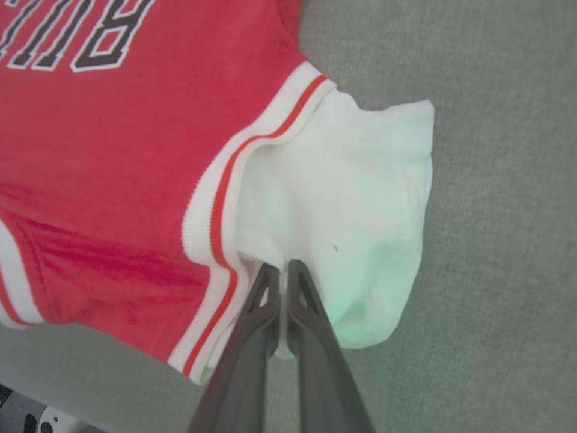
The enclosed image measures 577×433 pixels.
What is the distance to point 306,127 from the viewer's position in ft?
0.384

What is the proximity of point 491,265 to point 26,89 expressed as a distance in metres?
0.223

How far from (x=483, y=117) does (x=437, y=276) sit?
0.246 ft

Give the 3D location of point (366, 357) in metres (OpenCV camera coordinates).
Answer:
(0.036, 0.066, 0.140)

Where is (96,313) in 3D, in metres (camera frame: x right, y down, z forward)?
(-0.075, 0.038, 0.113)

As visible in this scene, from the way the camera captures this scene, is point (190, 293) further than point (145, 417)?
No

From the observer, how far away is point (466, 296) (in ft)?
0.441

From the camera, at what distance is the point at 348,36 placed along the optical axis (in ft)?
0.478

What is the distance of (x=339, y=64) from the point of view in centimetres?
14.5

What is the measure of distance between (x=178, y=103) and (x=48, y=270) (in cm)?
8.1

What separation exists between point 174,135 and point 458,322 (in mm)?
145

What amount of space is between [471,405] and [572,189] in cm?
10.6

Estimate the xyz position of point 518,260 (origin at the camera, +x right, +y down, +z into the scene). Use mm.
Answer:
(101, 19, 132)

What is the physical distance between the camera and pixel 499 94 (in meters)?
0.136

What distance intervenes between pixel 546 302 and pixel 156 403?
195mm

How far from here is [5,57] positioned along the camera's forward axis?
0.453ft

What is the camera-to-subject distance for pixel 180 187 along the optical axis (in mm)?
106

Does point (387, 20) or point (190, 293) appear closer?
point (190, 293)

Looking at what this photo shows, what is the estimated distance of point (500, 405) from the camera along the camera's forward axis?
0.131 metres

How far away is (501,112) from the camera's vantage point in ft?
0.444

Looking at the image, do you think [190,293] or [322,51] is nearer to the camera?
[190,293]
